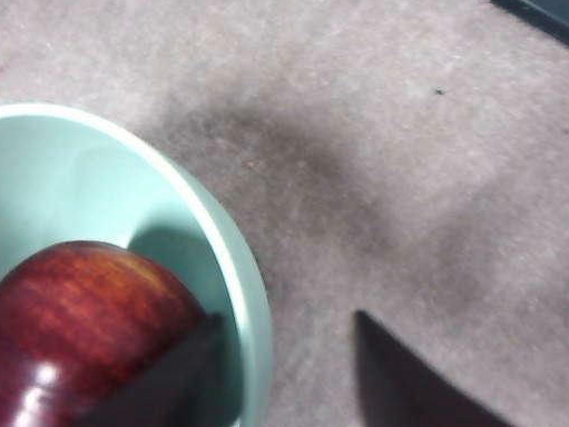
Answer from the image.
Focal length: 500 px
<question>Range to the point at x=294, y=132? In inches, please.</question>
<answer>6.1</answer>
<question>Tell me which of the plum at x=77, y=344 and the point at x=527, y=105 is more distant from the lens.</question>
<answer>point at x=527, y=105</answer>
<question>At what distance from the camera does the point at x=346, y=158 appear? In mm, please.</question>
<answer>150</answer>
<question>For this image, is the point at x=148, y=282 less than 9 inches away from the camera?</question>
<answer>Yes</answer>
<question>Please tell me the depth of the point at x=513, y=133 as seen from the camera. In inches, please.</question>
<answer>5.3</answer>
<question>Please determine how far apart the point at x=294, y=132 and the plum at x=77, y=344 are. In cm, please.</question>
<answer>8.5</answer>
